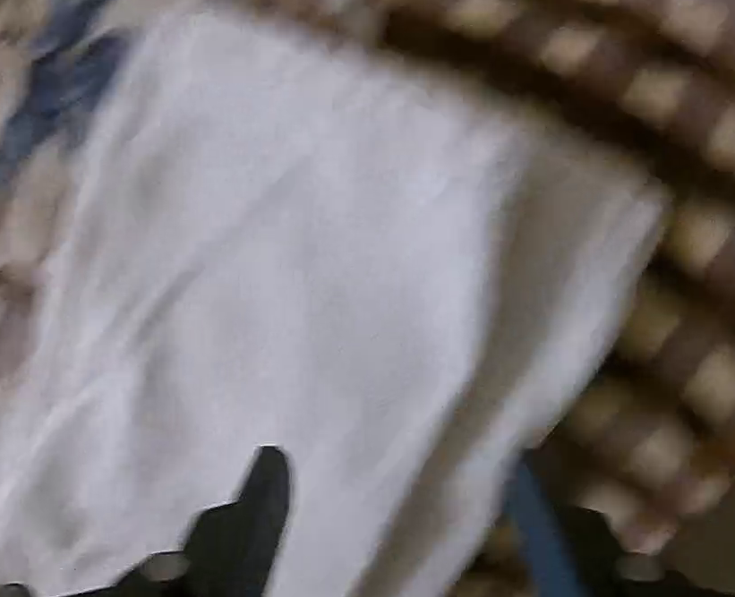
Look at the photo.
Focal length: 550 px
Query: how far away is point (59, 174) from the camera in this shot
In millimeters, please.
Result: Roughly 203 mm.
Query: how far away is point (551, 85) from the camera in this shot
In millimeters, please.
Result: Roughly 138 mm.
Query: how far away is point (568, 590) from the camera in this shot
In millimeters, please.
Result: Roughly 71 mm.
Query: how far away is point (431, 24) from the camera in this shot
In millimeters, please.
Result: Roughly 149 mm.
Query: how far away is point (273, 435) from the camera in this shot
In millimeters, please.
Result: Roughly 137 mm.
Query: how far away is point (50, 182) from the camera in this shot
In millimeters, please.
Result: Roughly 205 mm.
